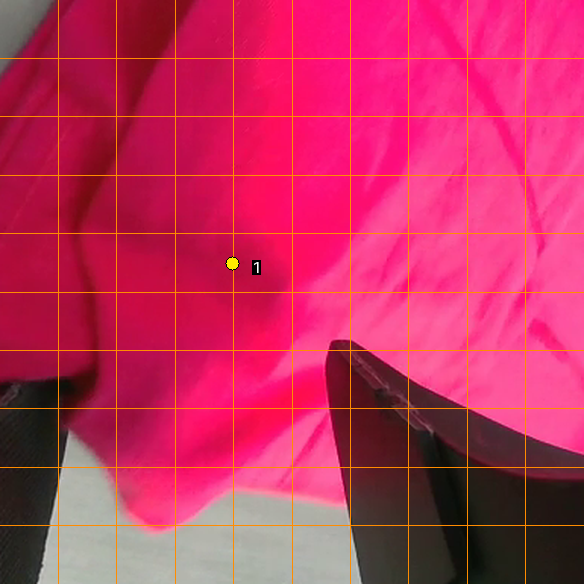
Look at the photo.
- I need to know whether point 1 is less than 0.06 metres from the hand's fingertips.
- Yep
